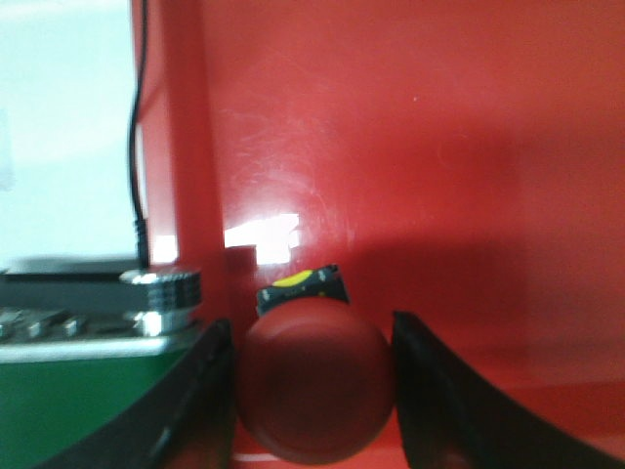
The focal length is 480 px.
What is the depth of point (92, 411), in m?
0.165
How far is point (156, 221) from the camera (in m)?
0.203
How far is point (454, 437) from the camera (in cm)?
7.1
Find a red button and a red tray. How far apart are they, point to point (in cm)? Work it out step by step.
Red button: pixel (315, 385), depth ≈ 10.2 cm
Red tray: pixel (439, 147), depth ≈ 22.6 cm
Gap across the image ≈ 9.2 cm
Depth gap = 22.6 - 10.2 = 12.4 cm
Distance = √(gap across the image² + depth gap²) = √(9.2² + 12.4²) = 15.4 cm
